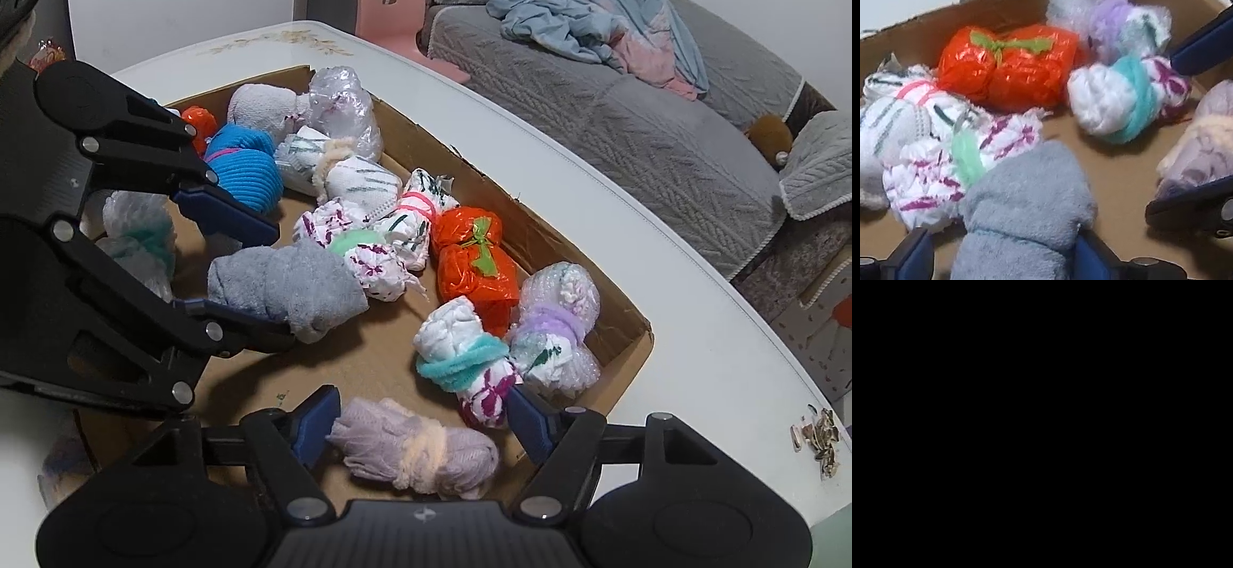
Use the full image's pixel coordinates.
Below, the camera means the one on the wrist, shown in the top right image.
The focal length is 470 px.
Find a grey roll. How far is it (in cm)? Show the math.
Location: (1021, 248)
Opposite edges: (967, 230), (1070, 265)
Apparent span = sqrt((1070 - 967)**2 + (265 - 230)**2) = 109 px
Real span ~ 3.7 cm
Distance from the camera = focal length * real span / apparent span = 470 * 3.7 / 109 = 16.0 cm
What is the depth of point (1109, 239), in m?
0.177
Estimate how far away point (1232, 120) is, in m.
0.174
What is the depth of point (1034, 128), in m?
0.187
